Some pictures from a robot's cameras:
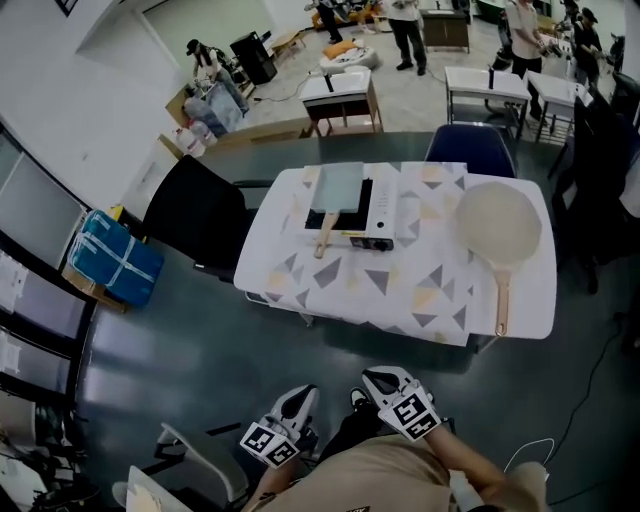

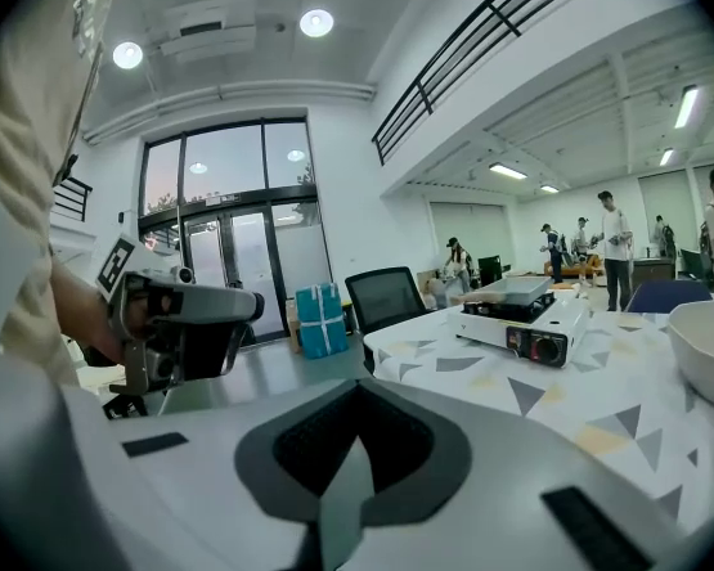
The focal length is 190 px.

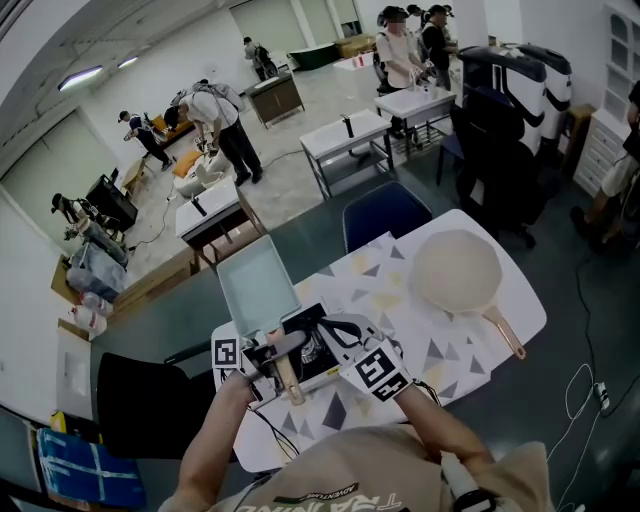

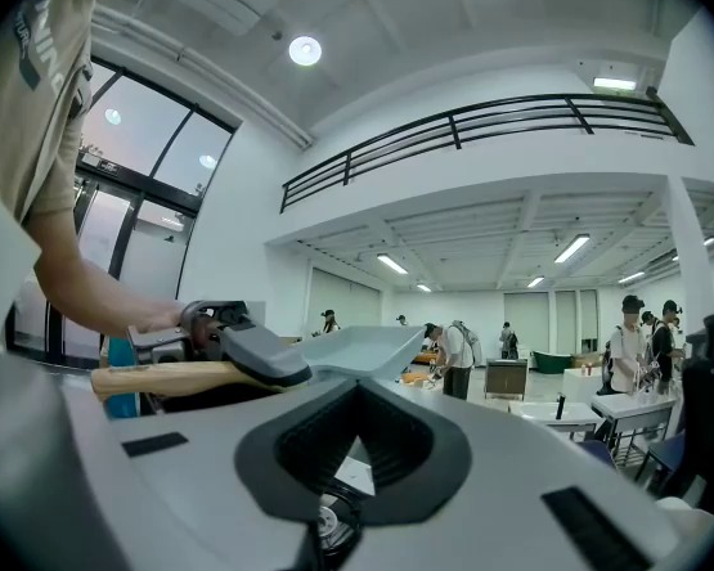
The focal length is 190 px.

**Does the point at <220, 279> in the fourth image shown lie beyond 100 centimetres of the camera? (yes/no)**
yes

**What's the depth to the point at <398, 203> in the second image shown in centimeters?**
~376 centimetres

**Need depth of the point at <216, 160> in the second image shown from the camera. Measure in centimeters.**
~283 centimetres

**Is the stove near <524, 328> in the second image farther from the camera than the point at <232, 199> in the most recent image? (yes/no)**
no

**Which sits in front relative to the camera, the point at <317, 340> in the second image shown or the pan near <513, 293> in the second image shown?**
the pan near <513, 293> in the second image shown

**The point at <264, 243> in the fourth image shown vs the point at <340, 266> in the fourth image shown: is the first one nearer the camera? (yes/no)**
yes

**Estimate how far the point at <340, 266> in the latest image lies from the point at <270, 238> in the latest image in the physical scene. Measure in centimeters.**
~204 centimetres

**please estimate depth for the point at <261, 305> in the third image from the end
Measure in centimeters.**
~17 centimetres

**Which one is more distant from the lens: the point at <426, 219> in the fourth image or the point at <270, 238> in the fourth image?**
the point at <270, 238> in the fourth image

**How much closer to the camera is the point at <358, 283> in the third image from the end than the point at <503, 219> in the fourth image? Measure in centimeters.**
97 centimetres

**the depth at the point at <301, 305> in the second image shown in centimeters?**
~226 centimetres

